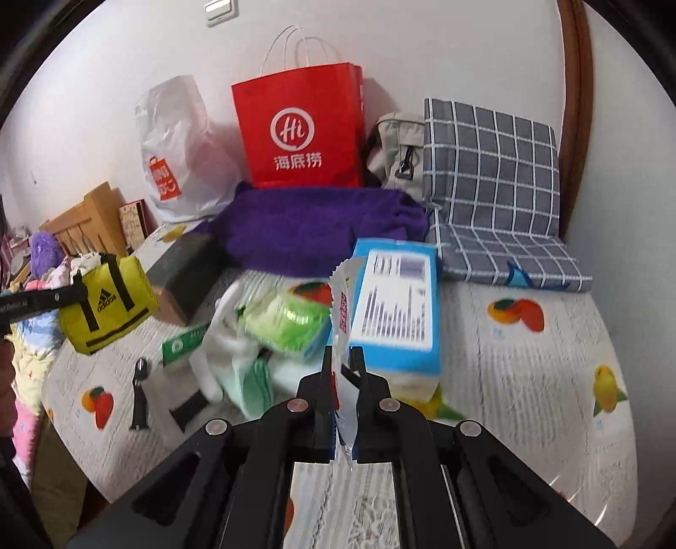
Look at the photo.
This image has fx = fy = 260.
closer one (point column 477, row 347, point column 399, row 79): point column 477, row 347
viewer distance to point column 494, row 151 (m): 0.32
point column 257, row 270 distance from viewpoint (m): 0.35
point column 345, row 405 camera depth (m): 0.08
